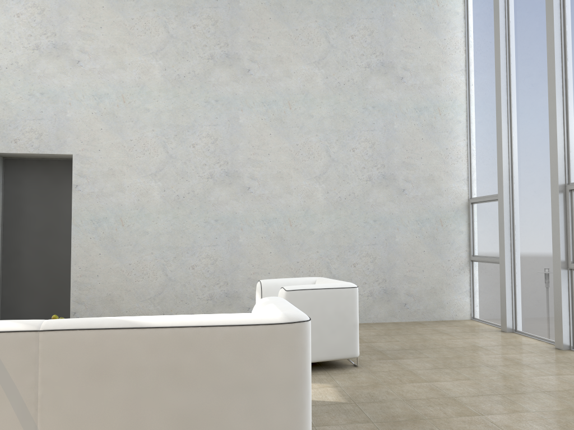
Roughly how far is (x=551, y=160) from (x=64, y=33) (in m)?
5.64

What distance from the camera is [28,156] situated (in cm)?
605

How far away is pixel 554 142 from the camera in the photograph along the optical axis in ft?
16.2

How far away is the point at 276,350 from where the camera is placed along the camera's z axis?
8.08ft

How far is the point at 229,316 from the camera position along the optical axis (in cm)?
248

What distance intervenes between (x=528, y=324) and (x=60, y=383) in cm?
494

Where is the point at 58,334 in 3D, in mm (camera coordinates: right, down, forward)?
(-1059, 555, 2304)

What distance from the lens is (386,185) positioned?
21.4 feet

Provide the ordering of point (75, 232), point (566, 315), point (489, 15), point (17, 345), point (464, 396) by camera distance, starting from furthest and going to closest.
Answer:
point (489, 15)
point (75, 232)
point (566, 315)
point (464, 396)
point (17, 345)

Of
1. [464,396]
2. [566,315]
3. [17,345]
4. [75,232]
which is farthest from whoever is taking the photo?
[75,232]

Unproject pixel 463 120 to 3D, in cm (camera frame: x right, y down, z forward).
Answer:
(239, -129, 674)

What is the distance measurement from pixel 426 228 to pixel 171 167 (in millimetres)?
3390

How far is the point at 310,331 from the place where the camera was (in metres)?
2.54

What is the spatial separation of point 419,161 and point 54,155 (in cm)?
459

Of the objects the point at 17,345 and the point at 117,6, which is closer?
the point at 17,345

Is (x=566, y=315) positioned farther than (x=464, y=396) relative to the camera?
Yes

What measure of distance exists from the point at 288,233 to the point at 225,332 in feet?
12.8

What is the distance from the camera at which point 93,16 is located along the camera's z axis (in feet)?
19.7

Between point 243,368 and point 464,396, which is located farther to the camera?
point 464,396

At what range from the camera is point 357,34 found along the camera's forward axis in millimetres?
6552

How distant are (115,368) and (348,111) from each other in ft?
16.1

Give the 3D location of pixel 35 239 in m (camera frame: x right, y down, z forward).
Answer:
(-3.10, 0.30, 6.12)

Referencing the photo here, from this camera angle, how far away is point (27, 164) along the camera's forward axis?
20.2 feet
